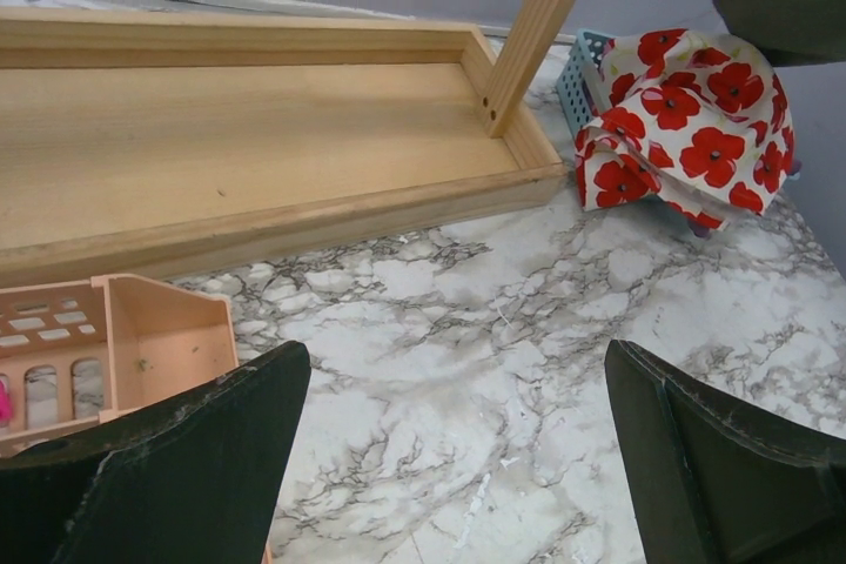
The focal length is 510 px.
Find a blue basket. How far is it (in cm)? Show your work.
Location: (588, 47)
Edge pixels: (569, 127), (591, 31)
Size in pixels = √((591 - 569)² + (127 - 31)²) = 98 px
Actual size ≈ 12.2 cm
Depth = focal length × actual size / size in pixels = 510 × 12.2 / 98 = 63.5 cm
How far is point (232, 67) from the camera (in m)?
0.504
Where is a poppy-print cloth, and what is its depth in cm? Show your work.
Location: (689, 141)
Edge pixels: (675, 208), (702, 33)
Size in pixels = √((702 - 675)² + (208 - 33)²) = 177 px
Actual size ≈ 19.4 cm
Depth = focal length × actual size / size in pixels = 510 × 19.4 / 177 = 55.9 cm
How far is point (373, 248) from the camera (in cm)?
47.1
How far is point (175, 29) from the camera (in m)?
0.452
